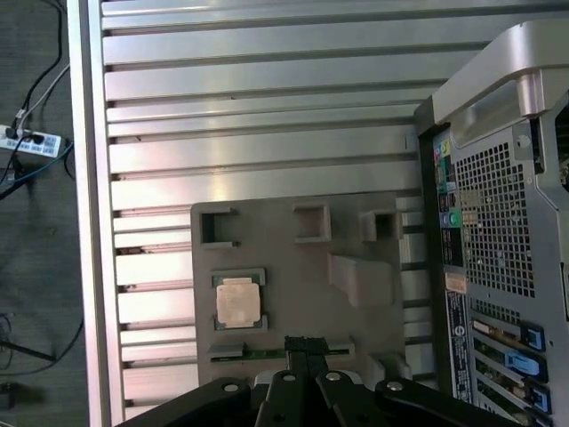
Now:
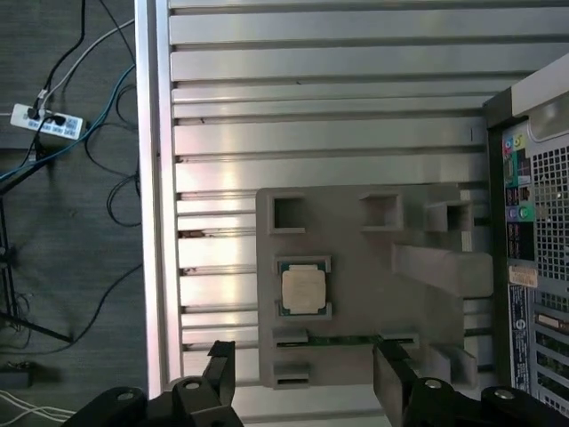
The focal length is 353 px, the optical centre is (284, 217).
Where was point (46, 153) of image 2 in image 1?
[25, 172]
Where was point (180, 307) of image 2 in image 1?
[120, 324]
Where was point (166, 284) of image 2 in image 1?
[105, 302]
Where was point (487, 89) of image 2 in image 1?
[420, 97]
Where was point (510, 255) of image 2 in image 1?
[446, 262]
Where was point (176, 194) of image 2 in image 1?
[113, 212]
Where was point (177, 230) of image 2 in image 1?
[115, 248]
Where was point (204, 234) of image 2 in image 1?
[143, 250]
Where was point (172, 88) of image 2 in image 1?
[106, 108]
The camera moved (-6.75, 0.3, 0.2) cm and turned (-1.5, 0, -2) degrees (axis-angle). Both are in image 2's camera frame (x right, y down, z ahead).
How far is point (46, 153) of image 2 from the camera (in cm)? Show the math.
Match in image 1: (25, 172)
Lens distortion: small
Corrected for the turn = (25, 172) rotated by (1.5, 0, 2) degrees = (26, 154)
Disparity in x = 26 - 46 = -20 px
Pixels from centre = 26 - 284 = -258 px
Depth = (focal length * move right - pixels from centre * move ahead) / disparity = (353 * (-6.75) - (-258) * 0.2) / (-20) = (-2382.75 - (-51.6)) / (-20) = -2331.15 / (-20) = 116.6 cm
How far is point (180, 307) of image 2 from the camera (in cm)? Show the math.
Match in image 1: (120, 324)
Lens distortion: small
Corrected for the turn = (120, 324) rotated by (1.5, 0, 2) degrees = (118, 308)
Disparity in x = 118 - 180 = -62 px
Pixels from centre = 118 - 284 = -166 px
Depth = (focal length * move right - pixels from centre * move ahead) / disparity = (353 * (-6.75) - (-166) * 0.2) / (-62) = (-2382.75 - (-33.2)) / (-62) = -2349.55 / (-62) = 37.9 cm
